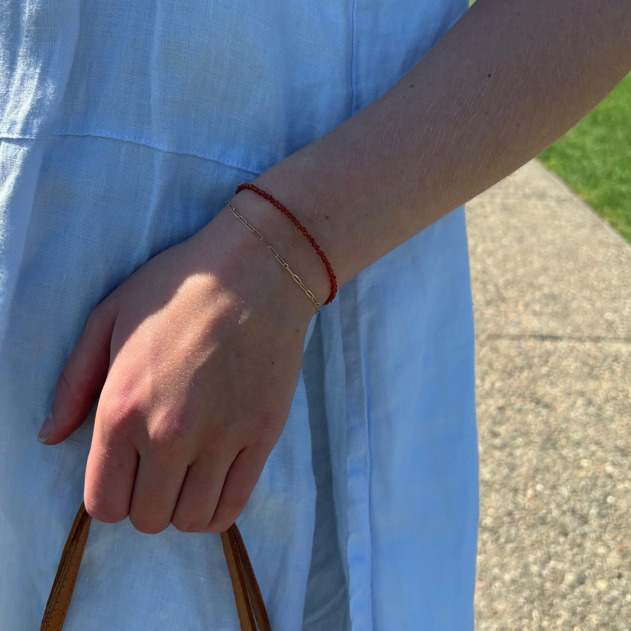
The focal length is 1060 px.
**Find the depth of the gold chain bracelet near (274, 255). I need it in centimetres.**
41.8 centimetres or so.

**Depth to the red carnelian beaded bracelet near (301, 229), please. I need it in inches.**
Close to 16.5 inches.

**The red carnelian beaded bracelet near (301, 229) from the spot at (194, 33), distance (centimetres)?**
Approximately 9.5 centimetres.

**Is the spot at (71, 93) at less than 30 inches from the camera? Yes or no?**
yes

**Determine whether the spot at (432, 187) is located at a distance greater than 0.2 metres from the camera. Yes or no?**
yes

